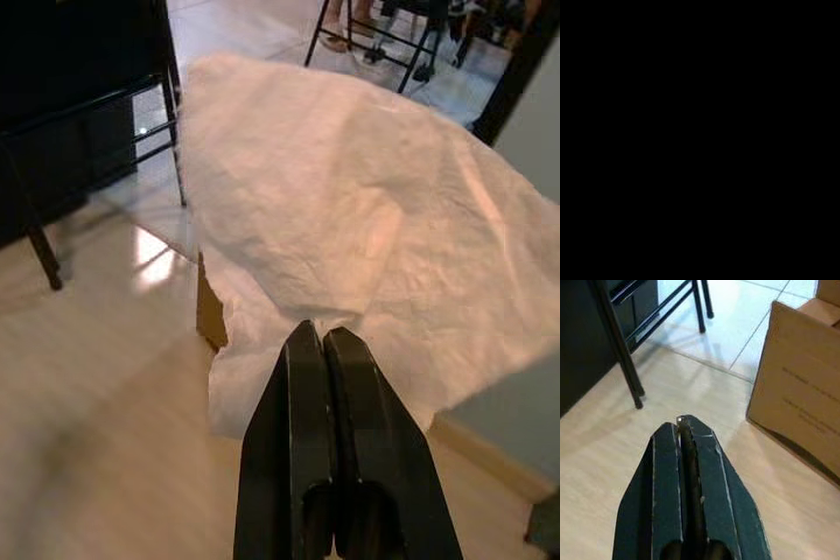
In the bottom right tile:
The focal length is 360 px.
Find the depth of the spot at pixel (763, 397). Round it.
Around 91cm.

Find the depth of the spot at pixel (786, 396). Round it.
Around 85cm.

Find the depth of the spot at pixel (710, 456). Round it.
Around 8cm.

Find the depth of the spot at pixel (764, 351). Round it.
Around 82cm.

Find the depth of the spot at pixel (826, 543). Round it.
Around 85cm.

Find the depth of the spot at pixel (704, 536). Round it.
Around 7cm.

